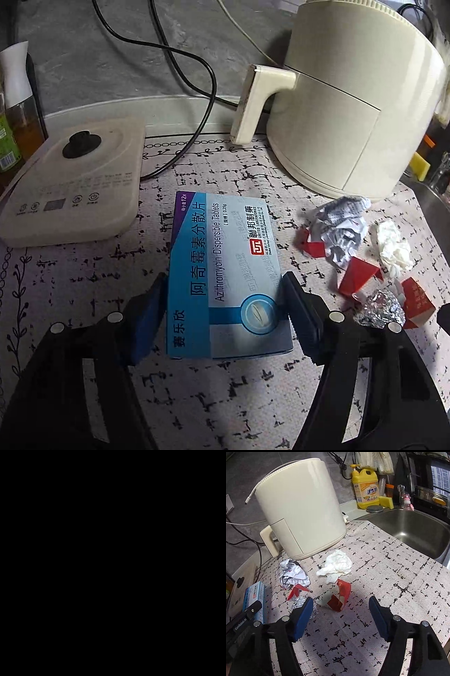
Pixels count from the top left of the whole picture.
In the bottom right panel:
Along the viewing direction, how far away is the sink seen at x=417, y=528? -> approx. 39.5 centimeters
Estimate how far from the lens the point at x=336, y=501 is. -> approx. 24.7 centimeters
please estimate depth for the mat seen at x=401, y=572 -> approx. 18.0 centimeters
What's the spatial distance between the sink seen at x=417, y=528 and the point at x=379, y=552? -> approx. 37.6 centimeters
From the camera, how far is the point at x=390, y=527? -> approx. 45.8 centimeters
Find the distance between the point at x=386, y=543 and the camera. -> approx. 25.1 centimeters
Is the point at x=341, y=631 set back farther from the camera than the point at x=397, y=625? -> yes
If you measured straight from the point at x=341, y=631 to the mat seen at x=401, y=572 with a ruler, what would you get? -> approx. 15.4 centimeters
